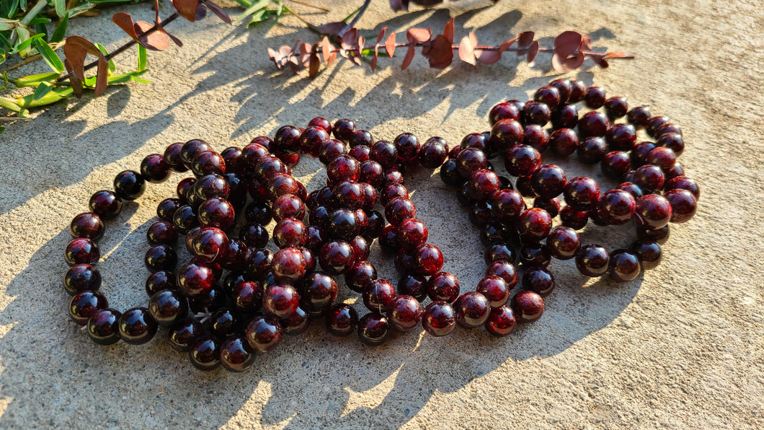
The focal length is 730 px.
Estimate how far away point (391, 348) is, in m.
0.227
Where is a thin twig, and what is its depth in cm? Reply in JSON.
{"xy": [125, 45], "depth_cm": 25.9}
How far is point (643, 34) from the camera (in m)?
0.338
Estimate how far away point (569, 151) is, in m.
0.276
